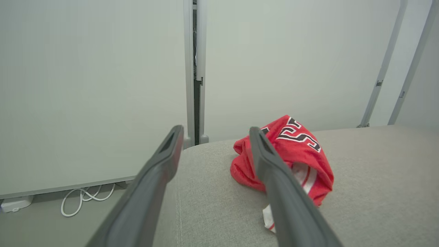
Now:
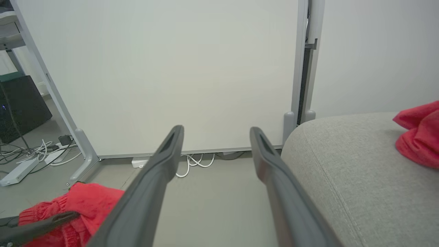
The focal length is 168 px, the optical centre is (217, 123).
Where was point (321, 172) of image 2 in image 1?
[176, 196]
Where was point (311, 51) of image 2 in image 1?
[200, 86]
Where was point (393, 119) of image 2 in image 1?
[233, 147]
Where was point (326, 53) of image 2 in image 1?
[211, 89]
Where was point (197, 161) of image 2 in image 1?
[93, 195]
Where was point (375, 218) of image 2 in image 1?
[194, 232]
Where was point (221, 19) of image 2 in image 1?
[111, 51]
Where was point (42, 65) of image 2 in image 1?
out of view
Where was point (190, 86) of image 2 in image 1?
[78, 113]
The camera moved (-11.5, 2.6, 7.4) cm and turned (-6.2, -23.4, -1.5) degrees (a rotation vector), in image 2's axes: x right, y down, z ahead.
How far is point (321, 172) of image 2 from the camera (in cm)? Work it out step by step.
In image 1: (176, 196)
Lens distortion: small
Corrected for the turn = (176, 196) rotated by (6.2, 23.4, 1.5) degrees = (244, 174)
Shift in x = 244 - 321 = -77 px
Pixels from centre = 244 - 217 = 27 px
Depth = (focal length * move right - pixels from centre * move ahead) / shift = (168 * (-11.5) - 27 * 7.4) / (-77) = (-1932 - 199.8) / (-77) = -2131.8 / (-77) = 27.7 cm
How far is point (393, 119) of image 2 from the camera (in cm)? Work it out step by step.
In image 1: (233, 147)
Lens distortion: too large to triangulate
Depth by eye ~ 27.3 cm
